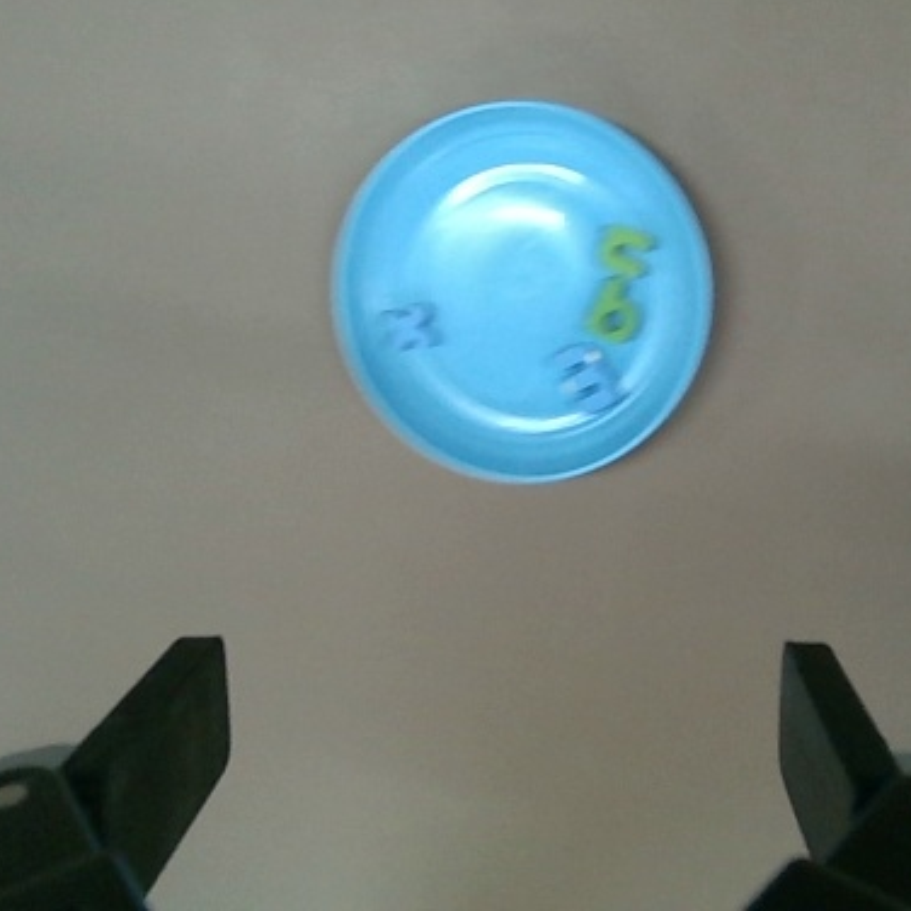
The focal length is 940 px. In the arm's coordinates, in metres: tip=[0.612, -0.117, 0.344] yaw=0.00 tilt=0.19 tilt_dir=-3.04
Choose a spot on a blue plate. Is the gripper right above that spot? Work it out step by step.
Blue plate: pixel (524, 267)
Spot straight below the gripper: (661, 391)
Gap right in the picture ≈ -0.074 m
Gap up in the picture ≈ 0.064 m
Picture right, in the arm's axes = (cos(yaw), sin(yaw)) = (cos(0.00), sin(0.00)) = (1.000, 0.000)
Picture up, in the arm's axes = (-sin(yaw), cos(yaw)) = (0.000, 1.000)
Move = gap right × picture right + gap up × picture up = -0.074 × (1.000, 0.000) + 0.064 × (0.000, 1.000) = (-0.074, 0.064) m
Goal = tip + move = (0.612, -0.117) + (-0.074, 0.064) = (0.538, -0.053) m
Length of the move = √((-0.074)² + 0.064²) = 0.098 m
Lined up (within 0.02 m)? 0.098 ≥ 0.02, so no
